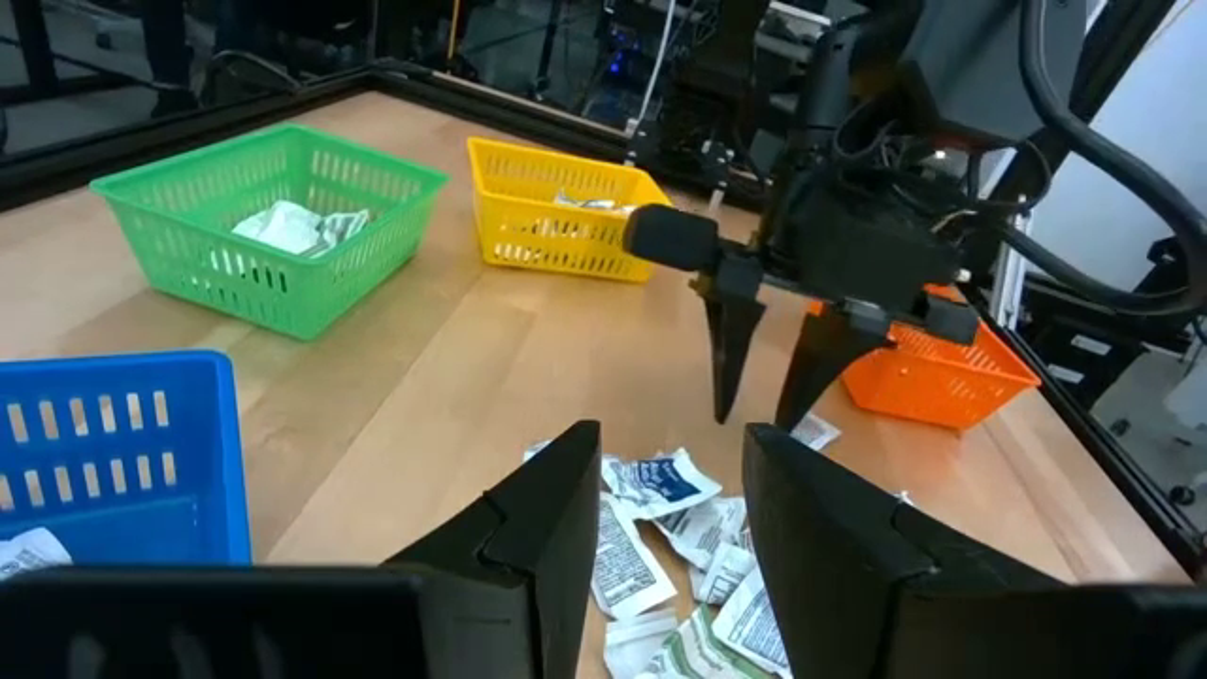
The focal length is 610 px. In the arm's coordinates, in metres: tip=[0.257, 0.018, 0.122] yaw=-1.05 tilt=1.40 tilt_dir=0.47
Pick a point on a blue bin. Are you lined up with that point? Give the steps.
Blue bin: at (114, 453)
Where the gripper would land if lowered straight down: below the picture
Error right in the picture ≈ -0.152 m
Error up in the picture ≈ 0.072 m
Picture right, in the arm's axes = (cos(yaw), sin(yaw)) = (cos(-1.05), sin(-1.05)) = (0.498, -0.867)
Picture up, in the arm's axes = (-sin(yaw), cos(yaw)) = (0.867, 0.498)
Move = error right × picture right + error up × picture up = -0.152 × (0.498, -0.867) + 0.072 × (0.867, 0.498) = (-0.013, 0.168) m
New position = tip + move = (0.257, 0.018) + (-0.013, 0.168) = (0.244, 0.186) m
Length of the move = √((-0.013)² + 0.168²) = 0.169 m
Lined up (within 0.02 m)? 0.169 ≥ 0.02, so no
